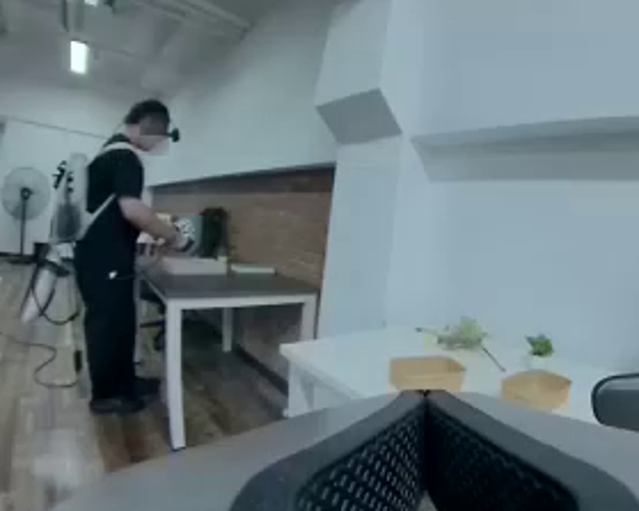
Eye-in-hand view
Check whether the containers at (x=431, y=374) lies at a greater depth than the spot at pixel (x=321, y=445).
Yes.
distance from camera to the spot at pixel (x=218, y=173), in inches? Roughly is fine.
Roughly 117 in.
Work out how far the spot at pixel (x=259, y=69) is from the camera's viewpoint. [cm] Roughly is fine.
Roughly 254 cm.
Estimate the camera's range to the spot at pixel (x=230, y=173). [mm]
Roughly 2769 mm.
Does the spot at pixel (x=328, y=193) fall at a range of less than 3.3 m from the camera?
Yes.
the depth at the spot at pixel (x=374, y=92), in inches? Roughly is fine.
Roughly 47 in.
